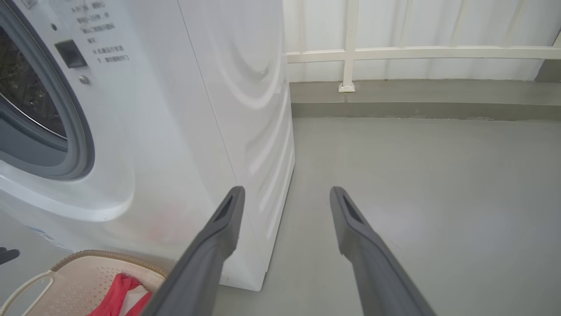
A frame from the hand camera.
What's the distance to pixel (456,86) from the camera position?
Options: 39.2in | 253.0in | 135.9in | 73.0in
39.2in
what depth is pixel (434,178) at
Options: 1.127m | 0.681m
0.681m
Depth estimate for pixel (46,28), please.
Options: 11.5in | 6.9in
6.9in
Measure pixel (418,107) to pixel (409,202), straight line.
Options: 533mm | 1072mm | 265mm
533mm
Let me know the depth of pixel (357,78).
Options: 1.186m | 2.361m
1.186m
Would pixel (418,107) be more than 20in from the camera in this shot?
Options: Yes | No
Yes
